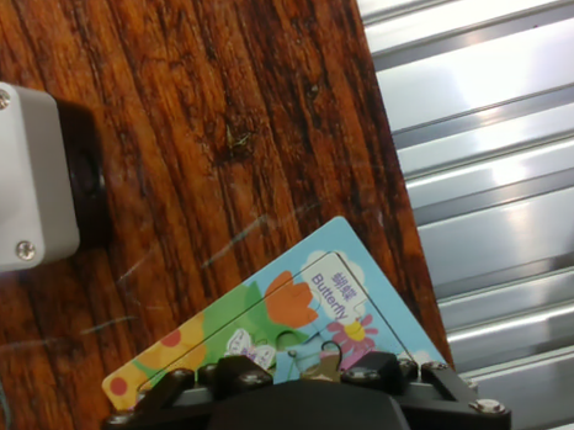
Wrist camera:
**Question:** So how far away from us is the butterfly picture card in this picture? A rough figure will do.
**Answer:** Approx. 27cm.

